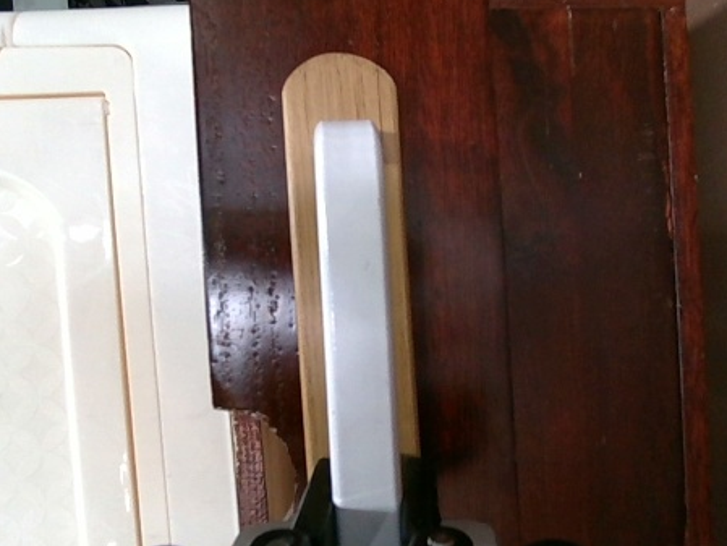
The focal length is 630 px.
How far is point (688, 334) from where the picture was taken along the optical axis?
26.3 centimetres

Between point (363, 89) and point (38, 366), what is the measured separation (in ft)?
0.630

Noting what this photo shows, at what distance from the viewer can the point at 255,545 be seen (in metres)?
0.119

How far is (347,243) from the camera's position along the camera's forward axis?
13.2 cm

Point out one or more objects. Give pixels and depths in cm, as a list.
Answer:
- white bar handle (358, 316): 13.3 cm

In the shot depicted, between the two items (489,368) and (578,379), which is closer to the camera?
(489,368)

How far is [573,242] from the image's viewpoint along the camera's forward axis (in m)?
0.261

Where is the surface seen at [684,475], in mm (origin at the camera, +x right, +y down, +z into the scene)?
(142, 90, 268)

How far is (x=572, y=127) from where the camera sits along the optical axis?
256mm

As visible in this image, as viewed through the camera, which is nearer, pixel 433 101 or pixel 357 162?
pixel 357 162

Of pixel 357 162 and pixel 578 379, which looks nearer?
pixel 357 162

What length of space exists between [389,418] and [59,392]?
18.7 cm

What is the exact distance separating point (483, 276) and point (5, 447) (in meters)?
0.217

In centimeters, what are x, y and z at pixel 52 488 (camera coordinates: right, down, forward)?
(-12.7, 8.8, 27.0)

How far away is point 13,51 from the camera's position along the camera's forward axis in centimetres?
25.4

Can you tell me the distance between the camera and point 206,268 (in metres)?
0.165

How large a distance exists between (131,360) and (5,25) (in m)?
0.141

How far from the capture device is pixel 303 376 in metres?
0.157
